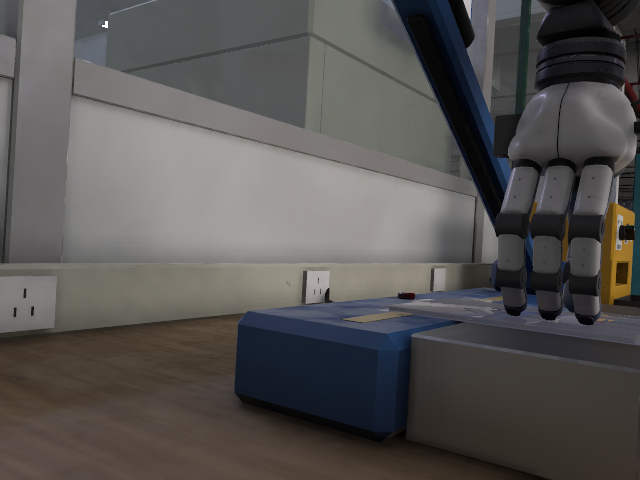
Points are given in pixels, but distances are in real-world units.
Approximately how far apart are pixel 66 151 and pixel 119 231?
0.112m

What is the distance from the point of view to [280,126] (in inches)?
35.17

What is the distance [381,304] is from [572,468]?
0.698 feet

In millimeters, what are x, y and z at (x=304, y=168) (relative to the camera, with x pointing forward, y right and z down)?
(957, -26, -119)

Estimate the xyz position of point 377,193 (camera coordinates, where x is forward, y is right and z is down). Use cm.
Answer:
(115.5, 11.6, -9.4)

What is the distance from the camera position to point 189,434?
0.311 metres

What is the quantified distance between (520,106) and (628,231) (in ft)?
2.161

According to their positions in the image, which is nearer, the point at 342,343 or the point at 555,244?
the point at 342,343

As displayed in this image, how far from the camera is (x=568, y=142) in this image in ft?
1.225

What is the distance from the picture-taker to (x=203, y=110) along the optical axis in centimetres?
76.4

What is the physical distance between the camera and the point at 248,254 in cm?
85.6

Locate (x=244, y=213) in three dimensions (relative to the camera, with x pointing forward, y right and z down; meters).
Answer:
(0.845, -0.111, -0.039)

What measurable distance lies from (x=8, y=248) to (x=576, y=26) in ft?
1.758

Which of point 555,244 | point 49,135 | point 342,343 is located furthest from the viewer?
point 49,135

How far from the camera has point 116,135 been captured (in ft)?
2.184

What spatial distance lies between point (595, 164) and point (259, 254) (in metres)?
0.579

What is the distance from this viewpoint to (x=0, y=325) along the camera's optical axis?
0.511 meters

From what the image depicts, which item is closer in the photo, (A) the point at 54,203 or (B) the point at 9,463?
(B) the point at 9,463

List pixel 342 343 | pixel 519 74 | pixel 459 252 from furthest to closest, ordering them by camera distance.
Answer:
pixel 519 74 > pixel 459 252 > pixel 342 343

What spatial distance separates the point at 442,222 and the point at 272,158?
0.653 m

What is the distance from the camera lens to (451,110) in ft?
1.520

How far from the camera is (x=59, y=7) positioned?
596 millimetres

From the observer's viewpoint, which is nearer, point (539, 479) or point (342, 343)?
point (539, 479)
